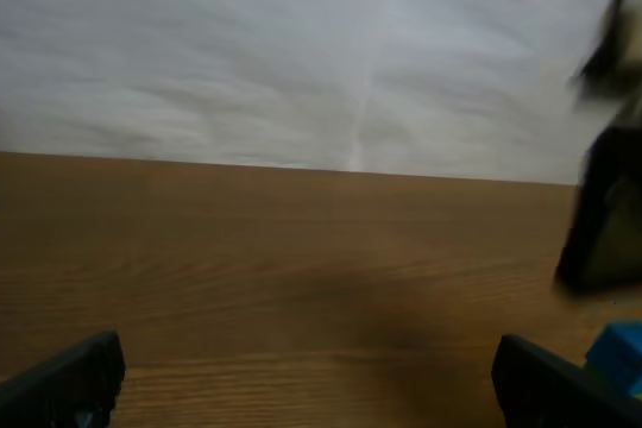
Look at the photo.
Operator: What is the fingertip distance to the blue cube at x=633, y=356?
Robot: 217 mm
